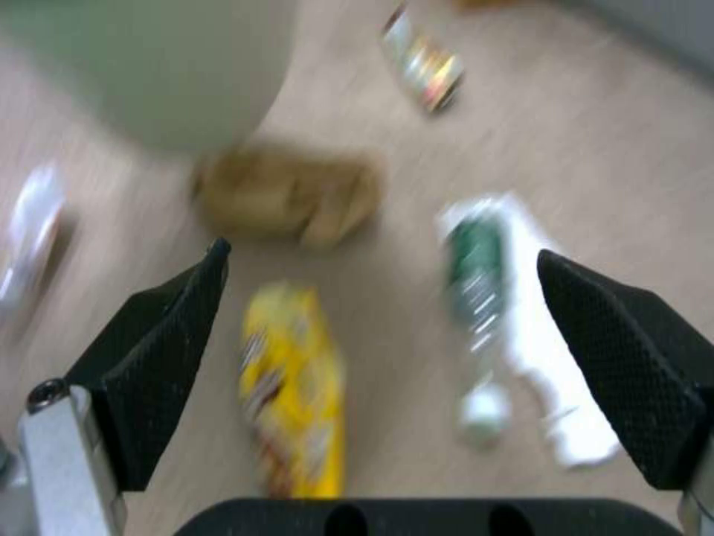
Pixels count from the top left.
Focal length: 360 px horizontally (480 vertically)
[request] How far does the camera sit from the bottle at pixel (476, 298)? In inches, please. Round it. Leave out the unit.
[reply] 14
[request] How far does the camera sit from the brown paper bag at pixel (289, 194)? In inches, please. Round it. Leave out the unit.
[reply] 14
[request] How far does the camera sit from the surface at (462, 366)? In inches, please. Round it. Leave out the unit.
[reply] 13
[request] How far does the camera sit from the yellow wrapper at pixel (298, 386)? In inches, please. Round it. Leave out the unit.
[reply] 11
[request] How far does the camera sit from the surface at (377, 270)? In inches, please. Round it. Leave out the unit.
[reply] 14
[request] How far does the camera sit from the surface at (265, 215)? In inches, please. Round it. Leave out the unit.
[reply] 14
